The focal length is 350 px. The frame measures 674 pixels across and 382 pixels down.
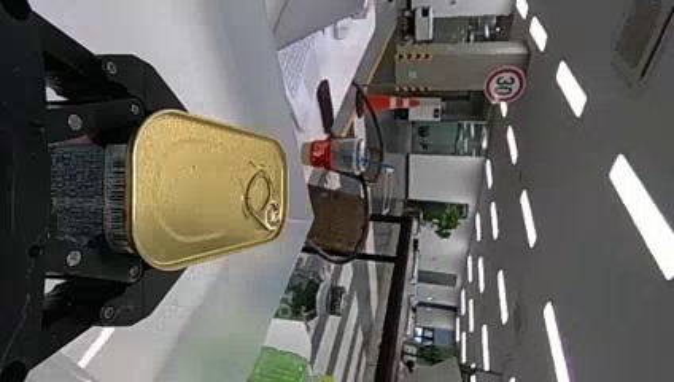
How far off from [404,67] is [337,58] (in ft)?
23.010

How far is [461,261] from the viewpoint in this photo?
34.245 feet

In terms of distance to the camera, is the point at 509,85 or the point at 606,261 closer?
the point at 606,261

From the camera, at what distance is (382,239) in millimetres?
7939

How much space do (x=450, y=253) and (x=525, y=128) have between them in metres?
5.016

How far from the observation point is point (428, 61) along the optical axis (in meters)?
7.483

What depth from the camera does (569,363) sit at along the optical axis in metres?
3.835

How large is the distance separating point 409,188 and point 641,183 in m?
8.651

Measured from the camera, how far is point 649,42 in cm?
291.4

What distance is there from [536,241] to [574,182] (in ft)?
4.953

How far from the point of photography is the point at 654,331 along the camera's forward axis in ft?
8.414

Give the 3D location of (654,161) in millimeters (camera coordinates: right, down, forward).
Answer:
(2551, -227, 2745)

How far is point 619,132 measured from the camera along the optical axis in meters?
3.302

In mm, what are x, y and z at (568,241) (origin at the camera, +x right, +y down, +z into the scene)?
(2858, 636, 4223)

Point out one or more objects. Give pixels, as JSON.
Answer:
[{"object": "can", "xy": [209, 191]}]

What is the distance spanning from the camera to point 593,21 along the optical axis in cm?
410.3

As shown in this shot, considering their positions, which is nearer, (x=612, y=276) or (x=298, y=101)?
(x=298, y=101)

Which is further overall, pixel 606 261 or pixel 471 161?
pixel 471 161
